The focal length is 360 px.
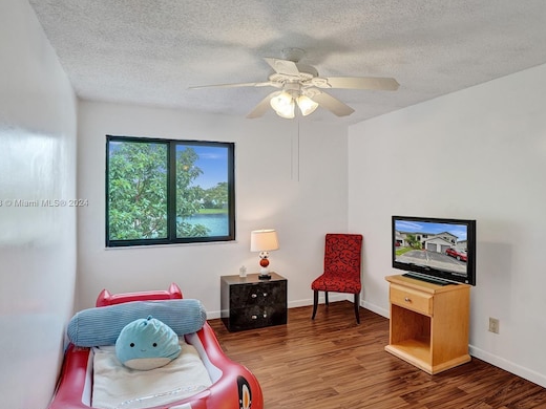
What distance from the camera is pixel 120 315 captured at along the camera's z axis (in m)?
2.97

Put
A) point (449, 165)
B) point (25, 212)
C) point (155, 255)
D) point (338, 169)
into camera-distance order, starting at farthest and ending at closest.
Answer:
point (338, 169) > point (155, 255) > point (449, 165) > point (25, 212)

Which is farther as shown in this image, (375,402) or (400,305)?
(400,305)

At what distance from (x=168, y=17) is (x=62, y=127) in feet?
4.66

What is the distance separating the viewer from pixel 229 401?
6.94ft

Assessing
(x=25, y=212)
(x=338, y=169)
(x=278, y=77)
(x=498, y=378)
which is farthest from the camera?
(x=338, y=169)

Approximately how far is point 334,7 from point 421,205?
2584 mm

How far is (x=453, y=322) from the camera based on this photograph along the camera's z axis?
3089 mm

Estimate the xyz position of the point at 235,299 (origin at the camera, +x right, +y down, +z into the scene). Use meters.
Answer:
(-0.41, 1.06, 4.04)

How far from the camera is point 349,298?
510cm

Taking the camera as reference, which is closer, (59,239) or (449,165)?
(59,239)

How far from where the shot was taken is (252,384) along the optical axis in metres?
2.32

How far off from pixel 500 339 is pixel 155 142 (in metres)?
4.04

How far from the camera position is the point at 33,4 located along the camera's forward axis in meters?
1.96

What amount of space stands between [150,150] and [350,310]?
10.5 feet

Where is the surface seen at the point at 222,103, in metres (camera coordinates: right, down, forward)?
(-0.54, -1.09, 3.90)

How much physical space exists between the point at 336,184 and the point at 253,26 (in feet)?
10.6

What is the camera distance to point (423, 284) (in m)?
3.16

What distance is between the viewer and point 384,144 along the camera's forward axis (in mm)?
4409

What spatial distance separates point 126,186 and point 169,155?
596mm

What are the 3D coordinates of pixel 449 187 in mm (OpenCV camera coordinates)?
(1770, -174, 3514)

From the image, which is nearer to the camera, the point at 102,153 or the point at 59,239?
the point at 59,239

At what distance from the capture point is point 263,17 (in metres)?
2.02
